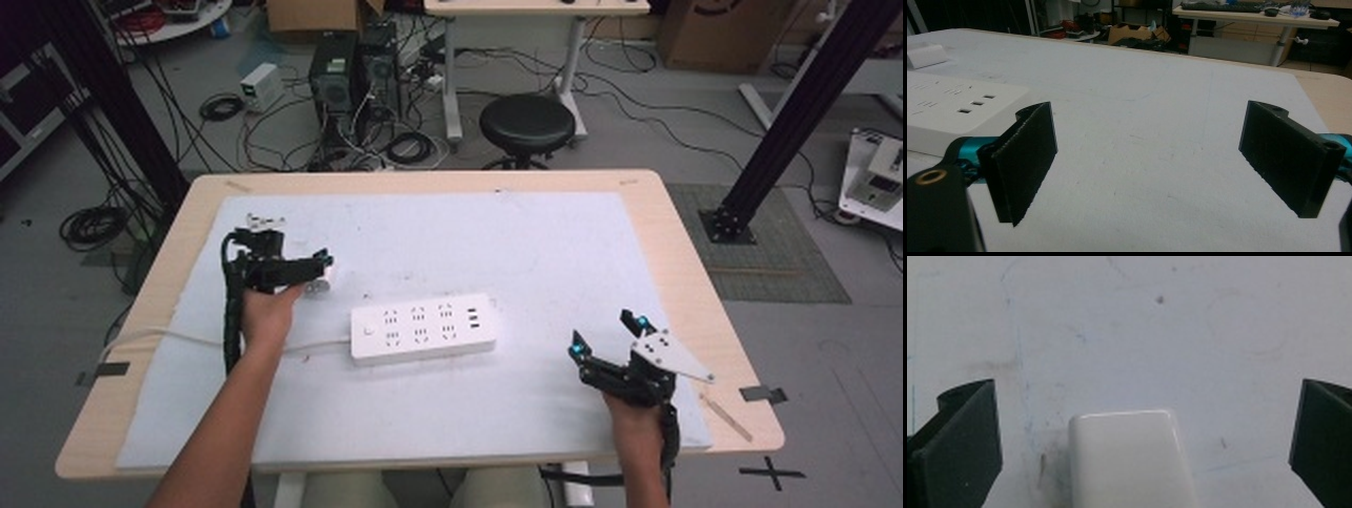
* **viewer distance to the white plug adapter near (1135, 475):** 15.3 cm
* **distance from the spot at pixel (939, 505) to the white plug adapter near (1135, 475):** 9.2 cm
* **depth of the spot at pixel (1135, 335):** 23.5 cm
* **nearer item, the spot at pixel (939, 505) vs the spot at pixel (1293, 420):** The spot at pixel (939, 505)
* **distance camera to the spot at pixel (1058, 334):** 22.9 cm
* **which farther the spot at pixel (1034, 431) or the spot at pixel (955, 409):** The spot at pixel (1034, 431)
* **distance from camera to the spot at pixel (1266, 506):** 18.0 cm
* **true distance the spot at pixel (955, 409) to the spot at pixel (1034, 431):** 11.1 cm
